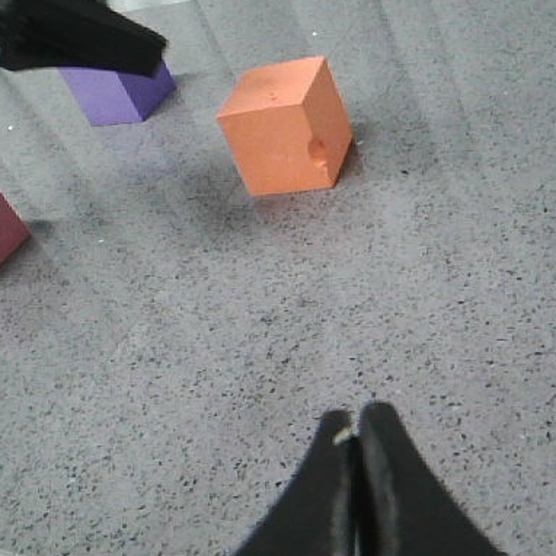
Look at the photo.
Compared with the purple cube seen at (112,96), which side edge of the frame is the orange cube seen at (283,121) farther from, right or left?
left
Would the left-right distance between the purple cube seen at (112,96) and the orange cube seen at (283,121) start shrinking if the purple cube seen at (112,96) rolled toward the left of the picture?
no
